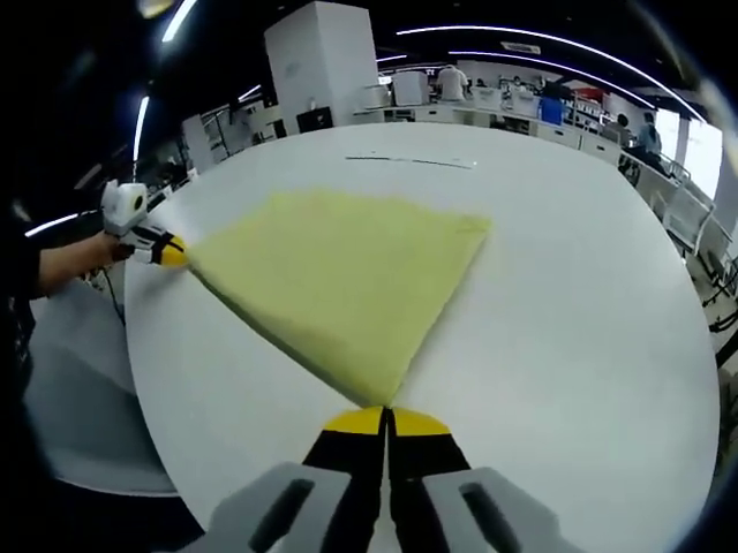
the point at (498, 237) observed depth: 21.2cm
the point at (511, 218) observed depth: 23.7cm
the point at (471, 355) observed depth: 14.1cm
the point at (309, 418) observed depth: 12.9cm
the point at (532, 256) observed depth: 18.7cm
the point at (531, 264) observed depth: 18.0cm
